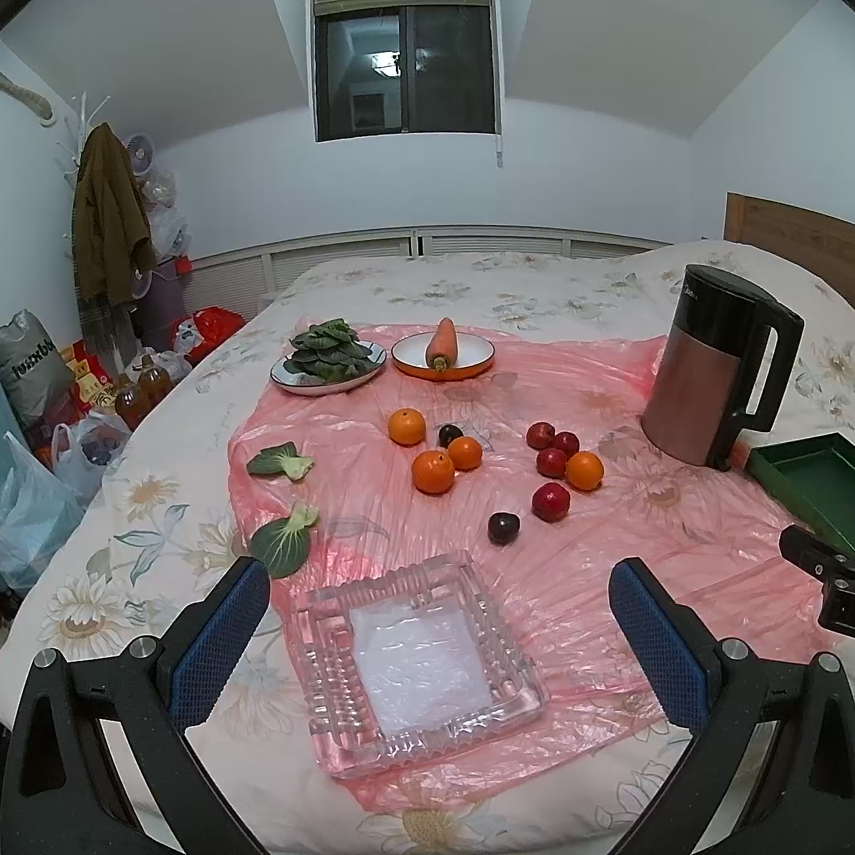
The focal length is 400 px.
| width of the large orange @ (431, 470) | 4.3 cm. |
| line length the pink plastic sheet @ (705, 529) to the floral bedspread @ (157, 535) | 56.1 cm. |
